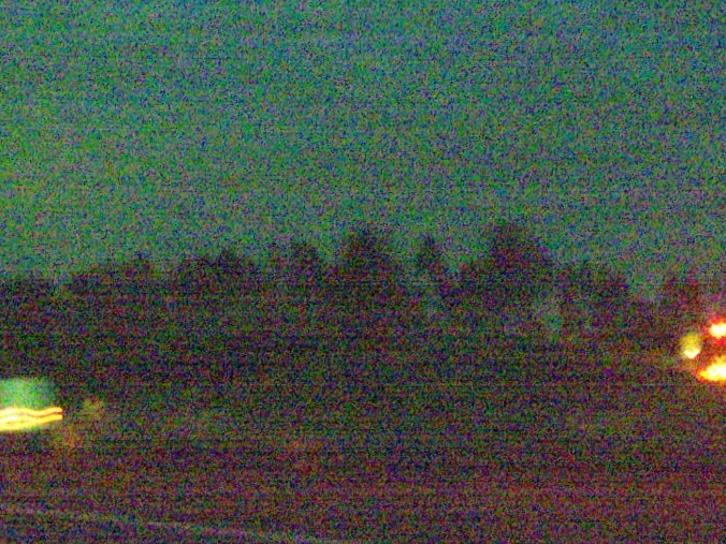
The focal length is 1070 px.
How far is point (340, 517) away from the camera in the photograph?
12968 millimetres

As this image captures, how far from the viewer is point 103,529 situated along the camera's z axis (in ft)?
42.8

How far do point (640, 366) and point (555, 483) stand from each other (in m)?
30.1

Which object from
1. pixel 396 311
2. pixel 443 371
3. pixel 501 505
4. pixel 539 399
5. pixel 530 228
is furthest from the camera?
pixel 396 311

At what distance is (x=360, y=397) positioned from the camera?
4687 centimetres

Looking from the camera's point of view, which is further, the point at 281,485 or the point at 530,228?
the point at 530,228

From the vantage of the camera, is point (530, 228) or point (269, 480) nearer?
point (269, 480)

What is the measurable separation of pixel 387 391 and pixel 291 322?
3213 cm

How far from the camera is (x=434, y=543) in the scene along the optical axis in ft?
35.8

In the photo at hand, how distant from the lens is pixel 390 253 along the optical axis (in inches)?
2247

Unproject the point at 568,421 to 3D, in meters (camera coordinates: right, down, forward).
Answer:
(6.86, 4.82, 35.23)

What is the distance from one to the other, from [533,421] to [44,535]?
86.3 feet

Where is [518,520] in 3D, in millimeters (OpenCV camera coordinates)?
(1654, 2562, 11124)

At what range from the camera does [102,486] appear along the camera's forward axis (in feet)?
54.9

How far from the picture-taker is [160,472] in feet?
51.8

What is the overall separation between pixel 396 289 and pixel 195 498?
4110cm

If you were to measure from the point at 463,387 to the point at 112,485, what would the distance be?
2803 centimetres

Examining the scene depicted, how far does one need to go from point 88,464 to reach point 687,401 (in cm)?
2240

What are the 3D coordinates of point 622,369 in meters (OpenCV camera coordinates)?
(9.92, 3.62, 40.52)

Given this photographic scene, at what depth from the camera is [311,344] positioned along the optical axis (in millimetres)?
79834

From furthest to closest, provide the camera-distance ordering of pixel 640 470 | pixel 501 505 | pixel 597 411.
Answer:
pixel 597 411 > pixel 501 505 > pixel 640 470

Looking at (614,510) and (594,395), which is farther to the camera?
(594,395)

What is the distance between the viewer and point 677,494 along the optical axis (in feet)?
33.1
